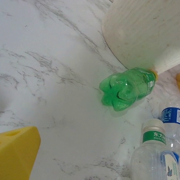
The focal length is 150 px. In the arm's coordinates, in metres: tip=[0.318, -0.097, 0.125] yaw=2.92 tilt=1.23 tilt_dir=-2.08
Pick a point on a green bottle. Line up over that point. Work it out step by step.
Green bottle: pixel (129, 88)
Where the gripper would land: (51, 158)
Error right in the image ≈ 0.076 m
Error up in the image ≈ 0.103 m
Image right, in the arm's axes = (cos(yaw), sin(yaw)) = (cos(2.92), sin(2.92)) = (-0.976, 0.220)
Image up, in the arm's axes = (-sin(yaw), cos(yaw)) = (-0.220, -0.976)
Move = error right * image right + error up * image up = 0.076 * (-0.976, 0.220) + 0.103 * (-0.220, -0.976) = (-0.097, -0.084) m
Target = tip + move = (0.318, -0.097) + (-0.097, -0.084) = (0.221, -0.181) m
Length of the move = sqrt((-0.097)^2 + (-0.084)^2) = 0.128 m
Already lined up (within 0.02 m)? 0.128 >= 0.02, so no
